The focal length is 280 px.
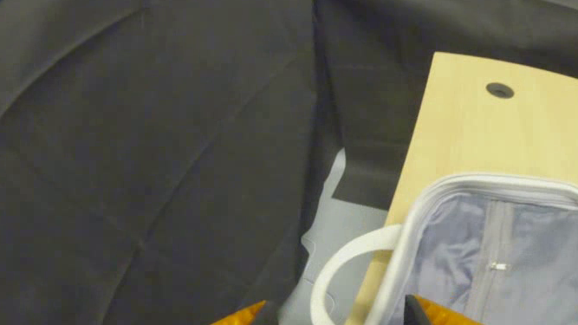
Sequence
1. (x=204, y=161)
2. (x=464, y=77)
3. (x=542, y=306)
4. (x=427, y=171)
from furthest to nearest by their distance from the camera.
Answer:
(x=204, y=161) → (x=464, y=77) → (x=427, y=171) → (x=542, y=306)

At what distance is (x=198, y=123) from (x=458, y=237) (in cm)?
60.9

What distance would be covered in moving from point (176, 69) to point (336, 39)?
2.261ft

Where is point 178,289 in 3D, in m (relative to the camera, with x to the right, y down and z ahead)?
(-0.304, 0.358, 0.607)

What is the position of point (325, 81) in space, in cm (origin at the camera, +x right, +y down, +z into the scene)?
(14.3, -39.1, 112.8)

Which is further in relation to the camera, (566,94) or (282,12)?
(282,12)

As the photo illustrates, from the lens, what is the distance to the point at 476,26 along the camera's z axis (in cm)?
62.1

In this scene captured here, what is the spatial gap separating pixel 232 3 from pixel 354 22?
486 millimetres

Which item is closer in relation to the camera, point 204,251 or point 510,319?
point 510,319

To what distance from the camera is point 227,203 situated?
76.4cm

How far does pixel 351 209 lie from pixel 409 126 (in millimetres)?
524

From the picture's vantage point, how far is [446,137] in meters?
0.404

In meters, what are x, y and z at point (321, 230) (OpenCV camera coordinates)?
(0.148, 0.360, 1.241)

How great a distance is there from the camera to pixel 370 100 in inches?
43.45

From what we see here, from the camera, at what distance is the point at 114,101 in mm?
454

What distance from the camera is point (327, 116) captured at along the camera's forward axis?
1212 mm

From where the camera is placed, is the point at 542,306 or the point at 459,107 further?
the point at 459,107

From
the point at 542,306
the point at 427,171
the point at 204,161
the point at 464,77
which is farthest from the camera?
the point at 204,161

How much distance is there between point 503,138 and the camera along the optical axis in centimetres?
36.4

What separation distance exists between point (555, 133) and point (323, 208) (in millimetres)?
1106

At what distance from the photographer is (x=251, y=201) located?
0.854 m

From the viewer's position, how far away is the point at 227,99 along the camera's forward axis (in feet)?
2.346

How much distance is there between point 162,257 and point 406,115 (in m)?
1.026
